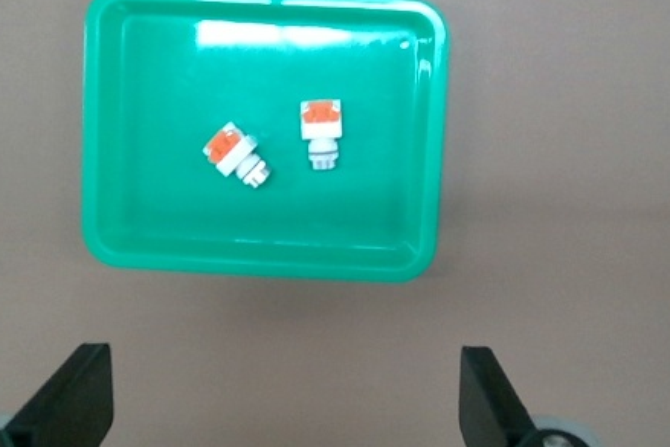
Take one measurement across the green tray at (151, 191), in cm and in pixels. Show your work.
Physical span ≈ 33.2 cm
Opposite edges: (82, 124), (442, 142)
Span in pixels = sqrt((442 - 82)^2 + (142 - 124)^2) = 360 px
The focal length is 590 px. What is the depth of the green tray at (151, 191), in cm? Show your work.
Distance from the camera = focal length * physical span / span in pixels = 590 * 33.2 / 360 = 54.4 cm
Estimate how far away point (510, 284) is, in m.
0.578
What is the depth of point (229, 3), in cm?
54.3
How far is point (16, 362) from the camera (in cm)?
59.3
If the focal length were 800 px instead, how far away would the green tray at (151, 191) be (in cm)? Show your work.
Distance from the camera = focal length * physical span / span in pixels = 800 * 33.2 / 360 = 73.8 cm
